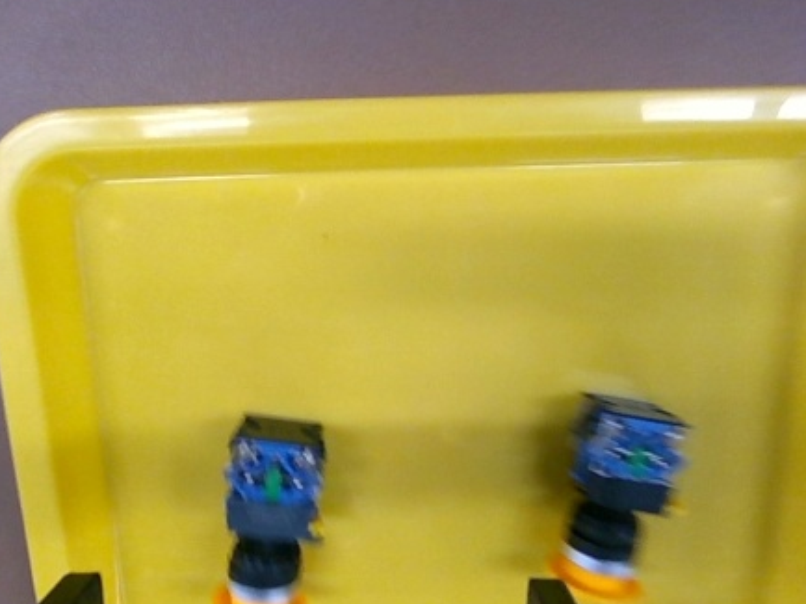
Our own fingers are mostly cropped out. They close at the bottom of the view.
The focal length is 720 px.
- Looking at the image, is the yellow tray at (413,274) situated on the gripper's left or right?
A) left B) right
- B) right
- What's the range from the camera to the yellow tray?
A) 73 millimeters B) 282 millimeters C) 144 millimeters D) 37 millimeters
- B) 282 millimeters
- camera view, up or down, to get the fingers pointed at the yellow tray
A) down B) up
- B) up
